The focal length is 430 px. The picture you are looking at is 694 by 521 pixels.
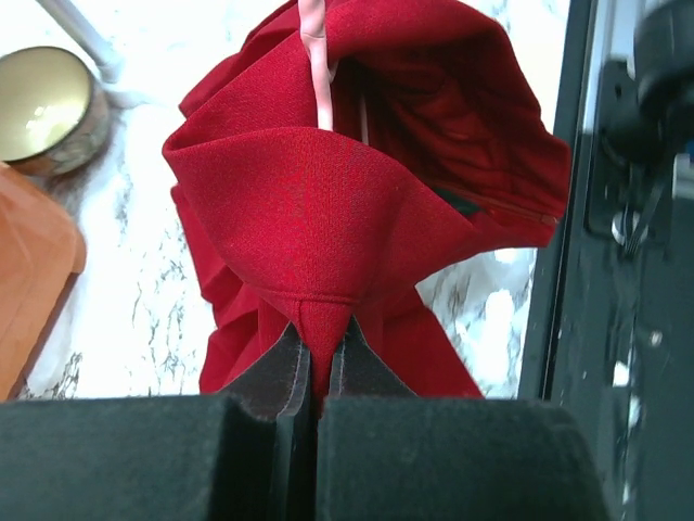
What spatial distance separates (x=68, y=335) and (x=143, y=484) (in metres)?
0.433

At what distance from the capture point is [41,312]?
0.359 m

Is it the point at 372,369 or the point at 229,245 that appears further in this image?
the point at 229,245

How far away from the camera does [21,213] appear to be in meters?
0.319

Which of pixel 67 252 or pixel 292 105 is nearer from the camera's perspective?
pixel 292 105

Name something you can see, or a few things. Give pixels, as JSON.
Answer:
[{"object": "pink hanger", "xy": [316, 65]}]

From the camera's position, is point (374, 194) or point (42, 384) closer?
point (374, 194)

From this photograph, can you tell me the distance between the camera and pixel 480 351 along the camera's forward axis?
359 millimetres

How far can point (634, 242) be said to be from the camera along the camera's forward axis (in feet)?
1.229

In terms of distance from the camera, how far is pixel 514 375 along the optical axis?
351 millimetres

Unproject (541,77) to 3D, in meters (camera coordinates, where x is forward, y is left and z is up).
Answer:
(0.438, -0.200, 0.196)

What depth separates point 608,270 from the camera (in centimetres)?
37.2

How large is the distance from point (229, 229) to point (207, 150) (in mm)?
21

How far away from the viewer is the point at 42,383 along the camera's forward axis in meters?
0.373

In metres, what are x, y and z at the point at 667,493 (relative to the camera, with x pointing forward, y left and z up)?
(0.317, -0.239, -0.171)

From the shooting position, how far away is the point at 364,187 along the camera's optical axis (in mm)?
106

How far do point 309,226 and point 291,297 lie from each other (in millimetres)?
19

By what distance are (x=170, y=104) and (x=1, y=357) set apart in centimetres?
28.5
